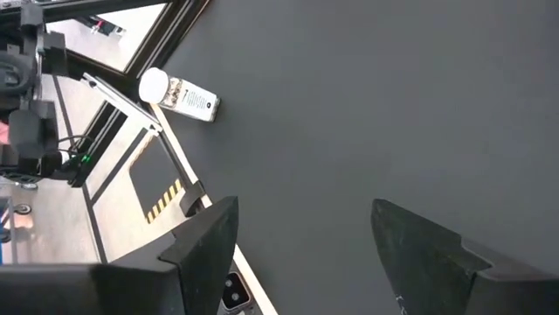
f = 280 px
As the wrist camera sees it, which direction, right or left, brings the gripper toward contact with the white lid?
left
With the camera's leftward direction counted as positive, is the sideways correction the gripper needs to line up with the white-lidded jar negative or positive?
positive
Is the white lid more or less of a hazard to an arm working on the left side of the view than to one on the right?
more
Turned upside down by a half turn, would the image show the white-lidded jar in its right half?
yes
